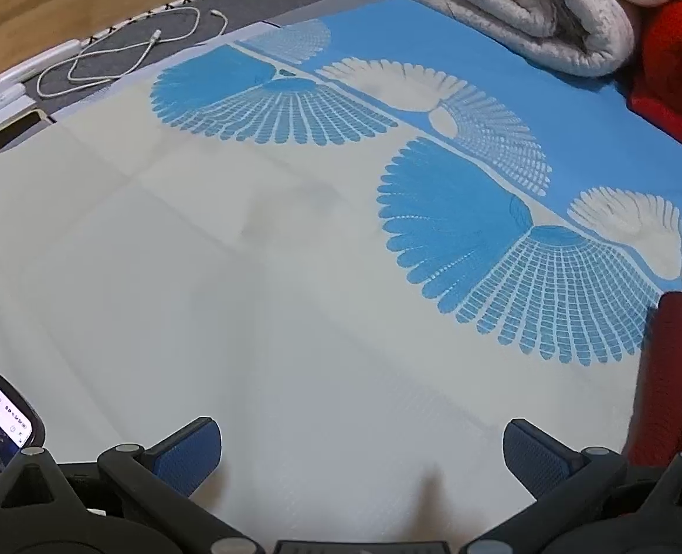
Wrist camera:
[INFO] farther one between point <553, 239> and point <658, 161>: point <658, 161>
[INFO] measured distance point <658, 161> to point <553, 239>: 31.5 cm
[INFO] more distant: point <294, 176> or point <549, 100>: point <549, 100>
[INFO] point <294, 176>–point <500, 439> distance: 24.1 cm
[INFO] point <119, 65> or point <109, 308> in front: point <109, 308>
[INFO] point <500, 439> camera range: 22.4 cm
